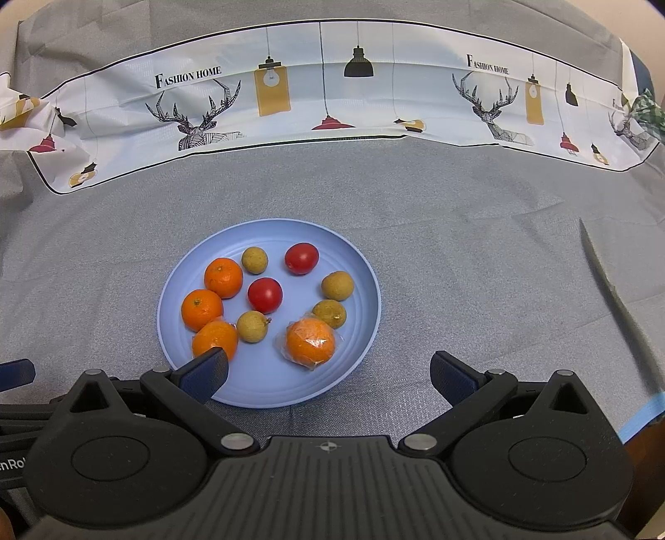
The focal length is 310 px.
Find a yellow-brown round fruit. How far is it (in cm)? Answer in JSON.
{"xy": [331, 312], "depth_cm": 25.7}
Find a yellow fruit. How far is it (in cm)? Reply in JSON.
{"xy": [254, 259], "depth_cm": 29.7}
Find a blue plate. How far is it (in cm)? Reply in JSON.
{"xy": [262, 379], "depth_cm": 23.8}
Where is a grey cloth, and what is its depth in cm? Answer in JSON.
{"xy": [469, 237], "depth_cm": 34.9}
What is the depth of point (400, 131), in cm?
49.2
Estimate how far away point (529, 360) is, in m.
0.247
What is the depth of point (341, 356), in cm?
25.0
